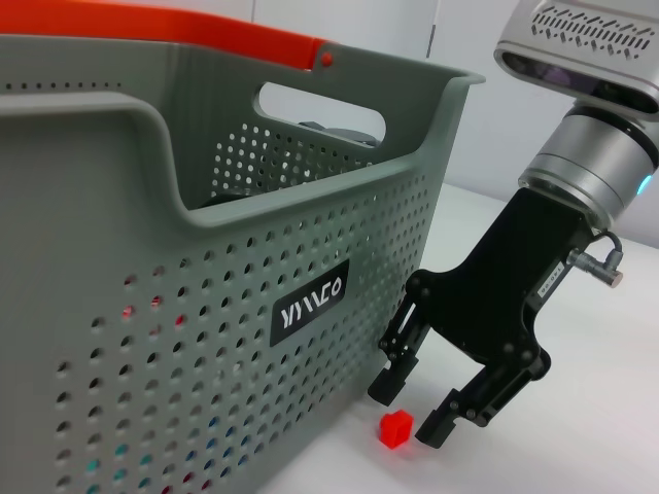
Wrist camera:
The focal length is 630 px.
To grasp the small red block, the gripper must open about 0.7 inches.
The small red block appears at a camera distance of 13.7 inches.
